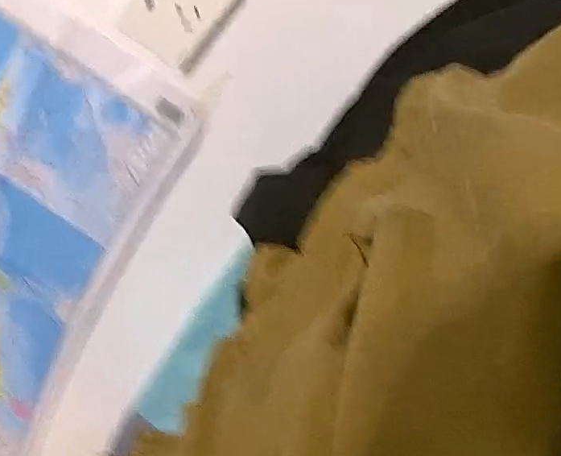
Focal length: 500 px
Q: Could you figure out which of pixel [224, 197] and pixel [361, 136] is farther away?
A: pixel [224, 197]
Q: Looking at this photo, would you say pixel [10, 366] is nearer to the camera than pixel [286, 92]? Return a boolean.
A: false
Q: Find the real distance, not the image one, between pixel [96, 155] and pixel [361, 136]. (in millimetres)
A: 283
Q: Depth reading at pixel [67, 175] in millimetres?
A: 489
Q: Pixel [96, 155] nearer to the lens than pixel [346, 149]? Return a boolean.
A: false
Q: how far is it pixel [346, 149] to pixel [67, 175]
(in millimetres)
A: 306
